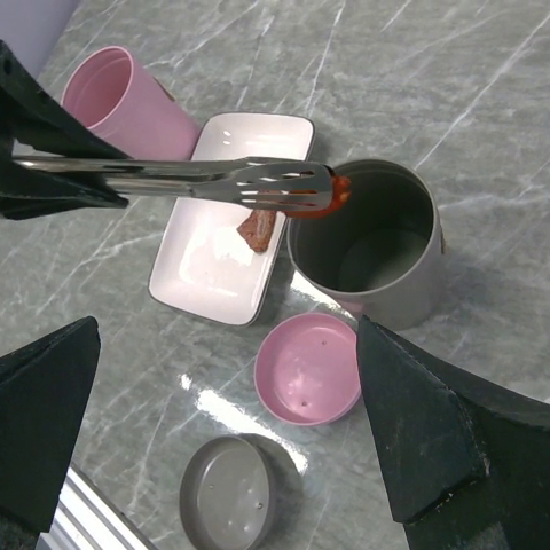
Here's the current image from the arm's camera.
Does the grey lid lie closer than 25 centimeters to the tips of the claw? No
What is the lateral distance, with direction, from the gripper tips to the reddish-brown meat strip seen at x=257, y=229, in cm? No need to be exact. Right: 2 centimeters
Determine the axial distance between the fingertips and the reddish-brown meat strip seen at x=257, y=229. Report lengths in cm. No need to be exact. About 28 centimeters
